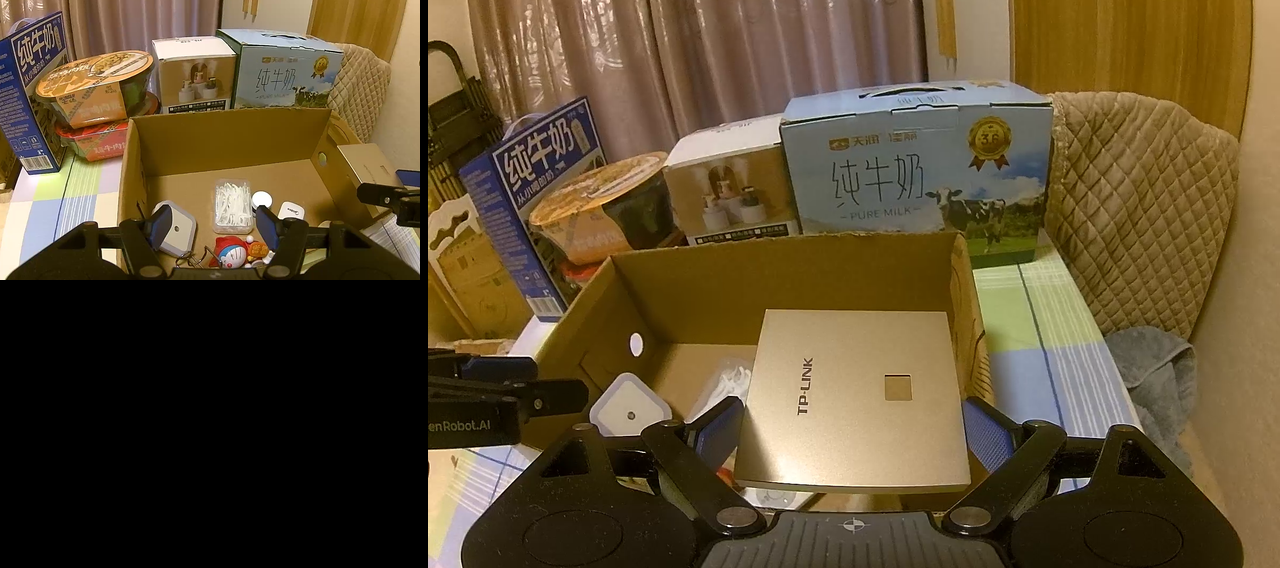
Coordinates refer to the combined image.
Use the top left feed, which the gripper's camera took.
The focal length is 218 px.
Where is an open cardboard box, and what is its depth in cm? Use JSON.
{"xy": [225, 143], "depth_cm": 34.4}
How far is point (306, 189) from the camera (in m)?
0.37
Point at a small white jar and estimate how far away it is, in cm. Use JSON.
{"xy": [261, 198], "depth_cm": 31.5}
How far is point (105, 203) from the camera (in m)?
0.32
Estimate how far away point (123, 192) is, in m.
0.20
